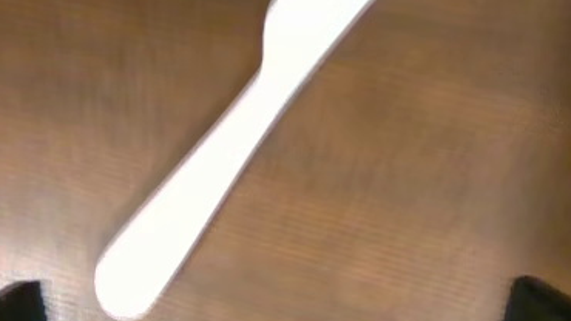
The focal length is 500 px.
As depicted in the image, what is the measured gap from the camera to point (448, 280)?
0.161 metres

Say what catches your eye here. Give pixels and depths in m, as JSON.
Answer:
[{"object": "white plastic knife", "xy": [263, 97], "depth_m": 0.162}]

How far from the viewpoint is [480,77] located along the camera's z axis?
15.3 centimetres

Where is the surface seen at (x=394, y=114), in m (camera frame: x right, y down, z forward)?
(0.034, -0.014, 0.157)

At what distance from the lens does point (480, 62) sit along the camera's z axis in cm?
15.2

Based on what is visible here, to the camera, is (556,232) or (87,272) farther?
(87,272)

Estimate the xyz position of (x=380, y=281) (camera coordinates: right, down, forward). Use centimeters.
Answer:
(3.0, 3.9, 16.4)

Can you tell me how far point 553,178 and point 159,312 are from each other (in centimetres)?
13.5

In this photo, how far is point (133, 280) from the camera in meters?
0.175

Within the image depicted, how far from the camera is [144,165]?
16.9 centimetres

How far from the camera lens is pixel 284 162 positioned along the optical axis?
0.163m

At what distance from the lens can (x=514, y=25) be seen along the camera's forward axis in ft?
0.490

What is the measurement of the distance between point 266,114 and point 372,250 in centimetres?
5.5

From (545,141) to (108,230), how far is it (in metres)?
0.145

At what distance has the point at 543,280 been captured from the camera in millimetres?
157

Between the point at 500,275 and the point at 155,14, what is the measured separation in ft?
0.455
